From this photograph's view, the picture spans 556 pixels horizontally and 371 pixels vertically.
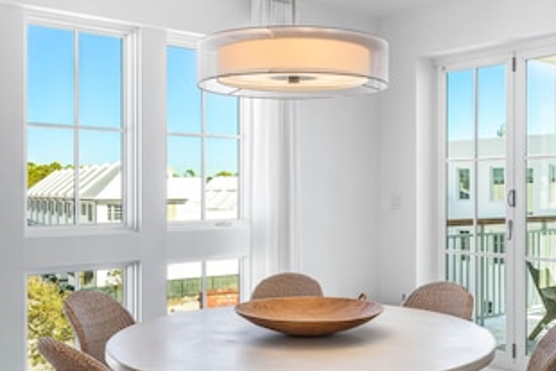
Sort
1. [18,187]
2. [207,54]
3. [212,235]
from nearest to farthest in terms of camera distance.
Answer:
[207,54], [18,187], [212,235]

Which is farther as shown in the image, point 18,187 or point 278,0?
point 278,0

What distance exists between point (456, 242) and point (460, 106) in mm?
1031

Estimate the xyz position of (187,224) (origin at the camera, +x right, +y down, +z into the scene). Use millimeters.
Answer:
(-587, 261, 4700)

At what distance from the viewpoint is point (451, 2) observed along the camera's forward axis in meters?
5.05

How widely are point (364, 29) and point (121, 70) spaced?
203 cm

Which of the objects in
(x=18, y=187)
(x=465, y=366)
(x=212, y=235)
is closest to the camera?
(x=465, y=366)

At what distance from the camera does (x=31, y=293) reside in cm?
414

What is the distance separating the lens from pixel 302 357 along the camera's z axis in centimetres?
233

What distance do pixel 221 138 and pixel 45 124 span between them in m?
1.17

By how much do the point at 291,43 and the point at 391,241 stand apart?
3.32 meters

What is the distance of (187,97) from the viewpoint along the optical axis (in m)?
4.76

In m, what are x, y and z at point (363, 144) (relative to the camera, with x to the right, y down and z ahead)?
(0.67, -0.32, 5.56)

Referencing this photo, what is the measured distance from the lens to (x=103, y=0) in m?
4.25

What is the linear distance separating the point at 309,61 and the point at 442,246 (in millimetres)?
3307

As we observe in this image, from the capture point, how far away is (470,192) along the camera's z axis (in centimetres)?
518

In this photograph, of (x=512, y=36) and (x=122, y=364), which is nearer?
(x=122, y=364)

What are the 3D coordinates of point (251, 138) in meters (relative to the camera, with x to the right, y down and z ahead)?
(-0.17, -0.31, 4.82)

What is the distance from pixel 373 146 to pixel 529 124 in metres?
1.30

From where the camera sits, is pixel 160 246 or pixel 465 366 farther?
pixel 160 246

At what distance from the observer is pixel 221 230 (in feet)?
15.7

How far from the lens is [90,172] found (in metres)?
4.37

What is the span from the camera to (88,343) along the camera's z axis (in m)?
2.99
